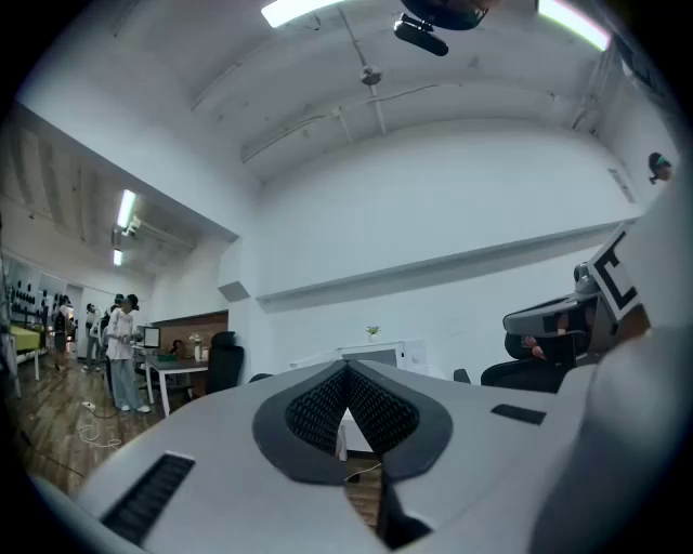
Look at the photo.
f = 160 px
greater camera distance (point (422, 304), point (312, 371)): point (422, 304)
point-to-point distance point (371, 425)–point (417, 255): 111.8cm
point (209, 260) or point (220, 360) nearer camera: point (220, 360)
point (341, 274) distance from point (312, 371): 114.1cm
